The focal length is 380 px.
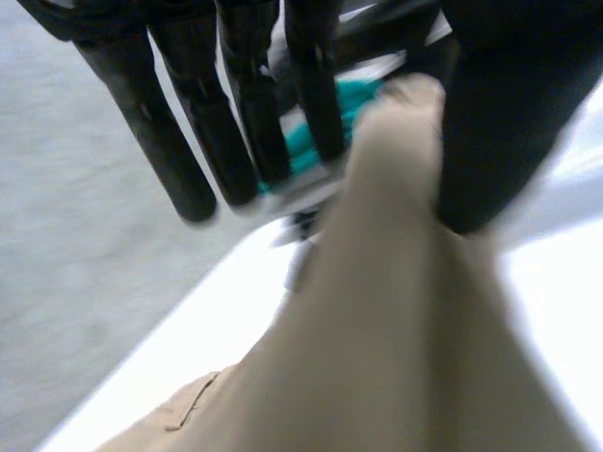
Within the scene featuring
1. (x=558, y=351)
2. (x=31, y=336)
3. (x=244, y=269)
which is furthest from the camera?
(x=244, y=269)

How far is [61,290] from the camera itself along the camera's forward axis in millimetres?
599

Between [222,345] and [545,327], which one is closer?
[545,327]

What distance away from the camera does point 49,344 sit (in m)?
0.563

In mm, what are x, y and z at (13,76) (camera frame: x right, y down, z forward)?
(-496, -258, 651)

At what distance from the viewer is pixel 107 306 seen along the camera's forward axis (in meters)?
0.643

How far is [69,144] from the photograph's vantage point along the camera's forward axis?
685mm

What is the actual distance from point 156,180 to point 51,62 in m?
0.283

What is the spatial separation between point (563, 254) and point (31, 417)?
660 millimetres

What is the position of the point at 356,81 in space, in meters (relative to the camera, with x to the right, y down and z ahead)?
(0.078, -0.205, 0.535)

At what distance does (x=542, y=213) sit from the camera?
0.302 meters

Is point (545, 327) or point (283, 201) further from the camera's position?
point (283, 201)

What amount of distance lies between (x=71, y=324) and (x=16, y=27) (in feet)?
1.781

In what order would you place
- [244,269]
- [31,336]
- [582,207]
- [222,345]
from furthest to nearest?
[244,269] > [31,336] > [222,345] > [582,207]

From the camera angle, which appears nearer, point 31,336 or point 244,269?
point 31,336

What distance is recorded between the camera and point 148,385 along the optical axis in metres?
0.480

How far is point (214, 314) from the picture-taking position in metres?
0.567

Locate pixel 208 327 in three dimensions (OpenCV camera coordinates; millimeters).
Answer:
(-132, 144, 537)

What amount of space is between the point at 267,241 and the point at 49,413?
1.464ft

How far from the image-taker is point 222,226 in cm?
89.5

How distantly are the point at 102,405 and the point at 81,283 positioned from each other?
206mm

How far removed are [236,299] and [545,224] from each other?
1.362ft

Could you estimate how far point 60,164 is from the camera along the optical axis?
66.1 cm
